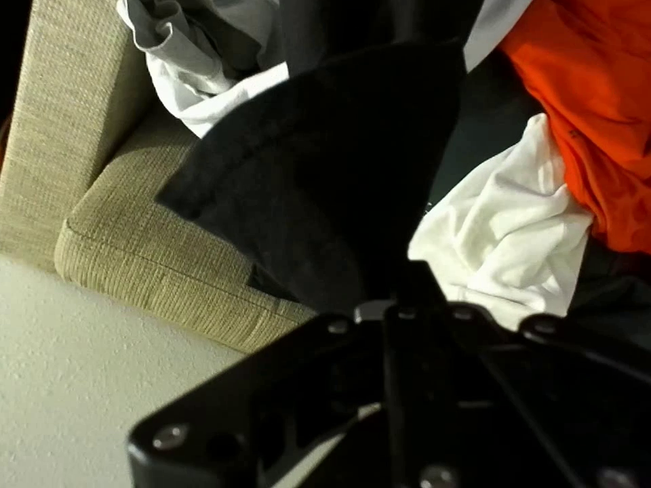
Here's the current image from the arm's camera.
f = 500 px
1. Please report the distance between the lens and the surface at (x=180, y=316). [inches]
Estimated at 25.8 in.
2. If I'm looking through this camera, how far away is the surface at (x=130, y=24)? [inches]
Somewhere near 17.6 in.
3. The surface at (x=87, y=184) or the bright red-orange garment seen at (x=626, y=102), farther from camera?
The surface at (x=87, y=184), I'd say.
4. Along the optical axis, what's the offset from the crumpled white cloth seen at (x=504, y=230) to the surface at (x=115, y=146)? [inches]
Depth difference is 7.2 in.
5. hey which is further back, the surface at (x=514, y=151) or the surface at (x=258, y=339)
That would be the surface at (x=258, y=339).
